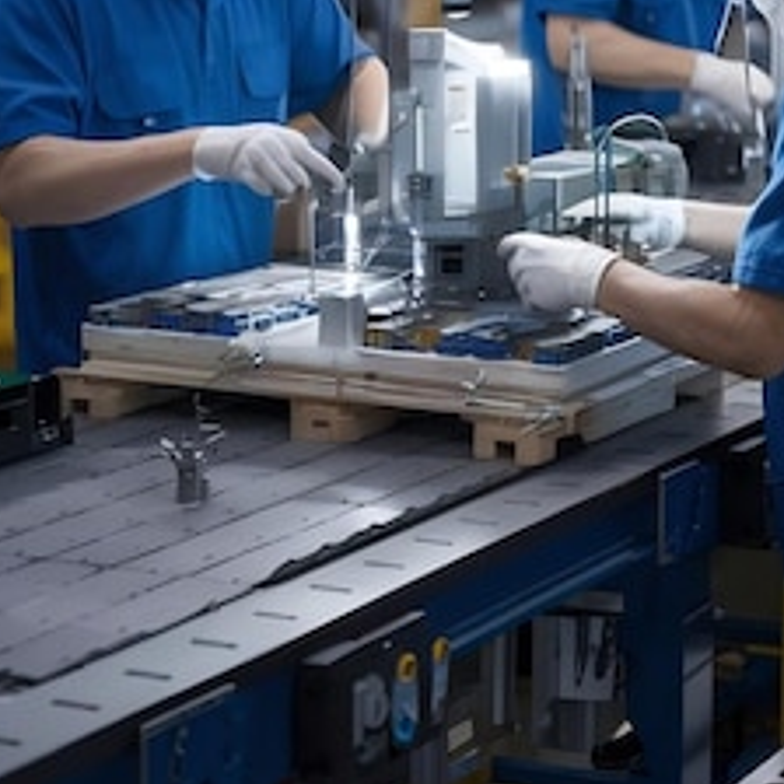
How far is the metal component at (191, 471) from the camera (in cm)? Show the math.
Endpoints: (190, 437), (190, 505)
Real size ≈ 7.0 cm
Size in pixels = 505 − 437 = 68 px
Focal length ≈ 2710 px
Distance = focal length × real size ÷ size in pixels = 2710 × 7.0 ÷ 68 = 279.0 cm
